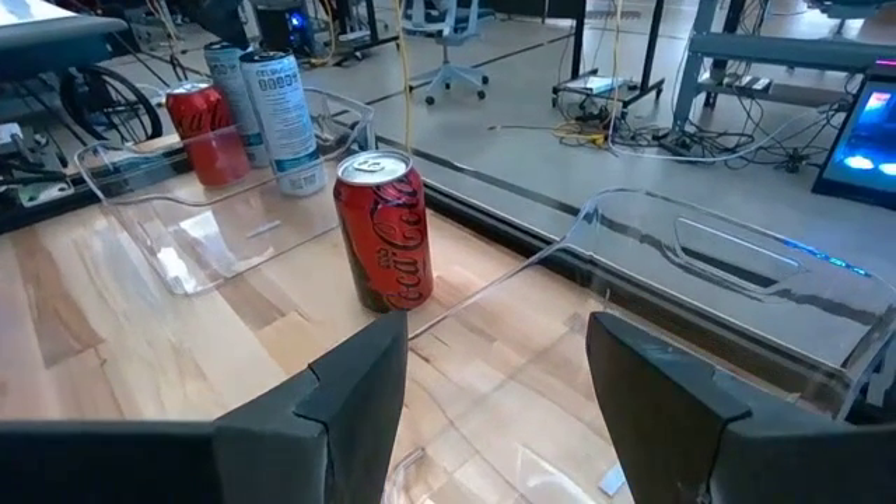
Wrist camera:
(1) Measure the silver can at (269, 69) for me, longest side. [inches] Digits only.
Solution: 5.9
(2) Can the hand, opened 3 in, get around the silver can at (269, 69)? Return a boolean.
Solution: True
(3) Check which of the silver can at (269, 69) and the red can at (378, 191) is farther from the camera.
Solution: silver can
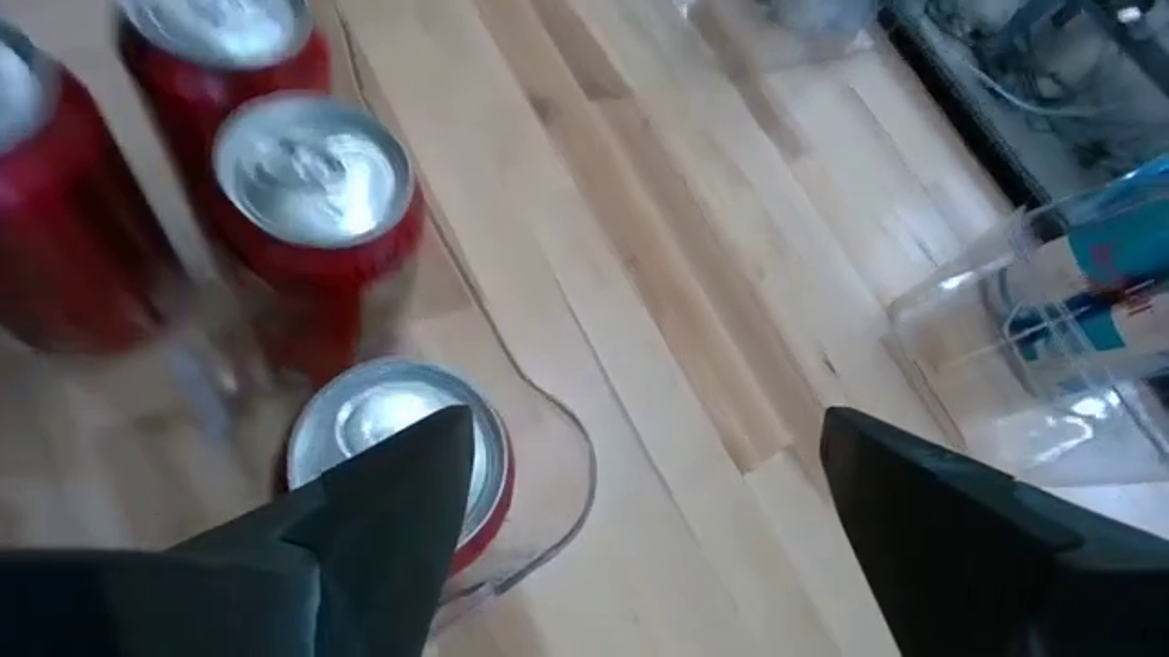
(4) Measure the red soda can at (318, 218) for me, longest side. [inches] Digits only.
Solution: 3.2
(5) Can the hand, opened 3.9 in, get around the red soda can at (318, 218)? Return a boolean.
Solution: True
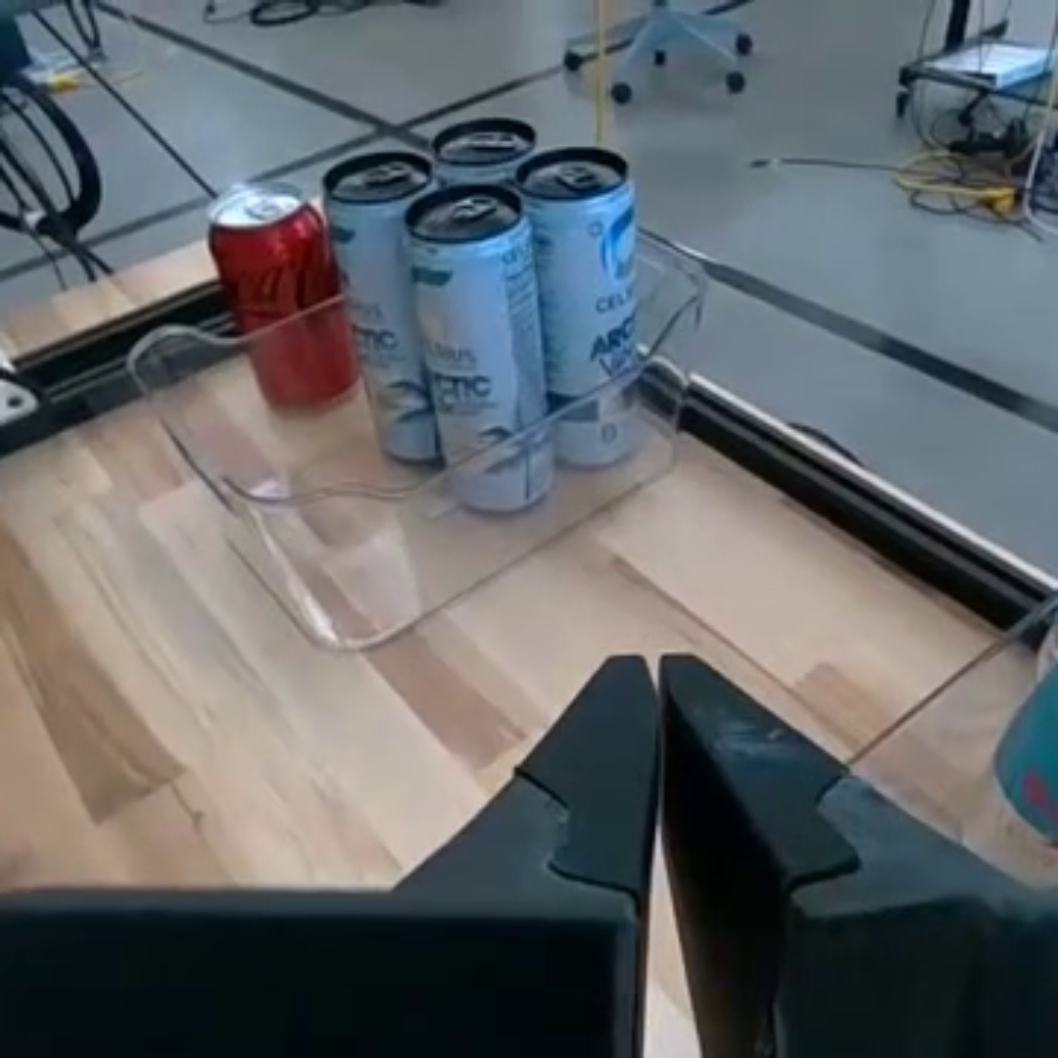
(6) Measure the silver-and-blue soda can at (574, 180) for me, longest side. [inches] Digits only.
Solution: 6.3
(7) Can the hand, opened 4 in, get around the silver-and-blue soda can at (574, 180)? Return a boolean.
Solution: True
